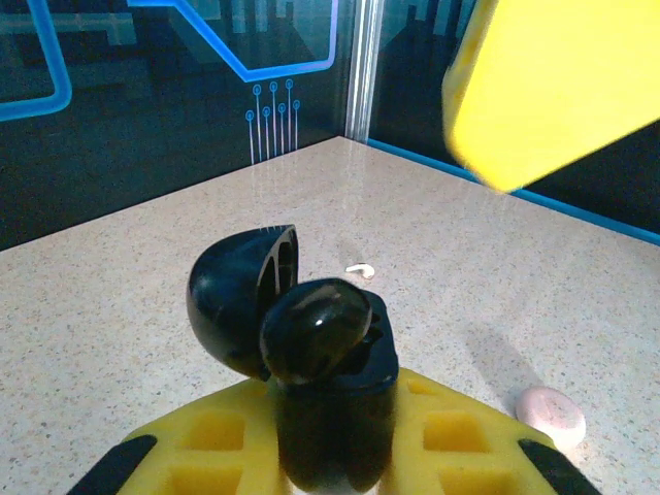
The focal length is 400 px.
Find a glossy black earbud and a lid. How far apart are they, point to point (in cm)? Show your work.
Glossy black earbud: pixel (315, 325), depth ≈ 5.2 cm
Lid: pixel (235, 294), depth ≈ 6.5 cm
Offset across the image ≈ 1.4 cm
Depth offset = 6.5 - 5.2 = 1.3 cm
Total distance = sqrt(offset across the image^2 + depth offset^2) = sqrt(1.4^2 + 1.3^2) = 1.9 cm
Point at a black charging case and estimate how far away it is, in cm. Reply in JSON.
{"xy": [335, 397], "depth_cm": 5.6}
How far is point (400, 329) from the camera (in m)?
0.399
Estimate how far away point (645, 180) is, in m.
0.592
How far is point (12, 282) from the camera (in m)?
0.423
